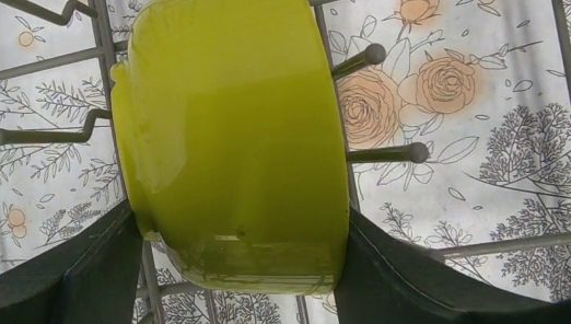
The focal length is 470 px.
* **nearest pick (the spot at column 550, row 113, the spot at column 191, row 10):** spot at column 191, row 10
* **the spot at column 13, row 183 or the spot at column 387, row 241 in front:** spot at column 387, row 241
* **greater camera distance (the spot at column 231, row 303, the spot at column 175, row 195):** spot at column 231, row 303
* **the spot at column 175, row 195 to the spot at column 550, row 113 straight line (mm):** 184
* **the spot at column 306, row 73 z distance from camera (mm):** 100
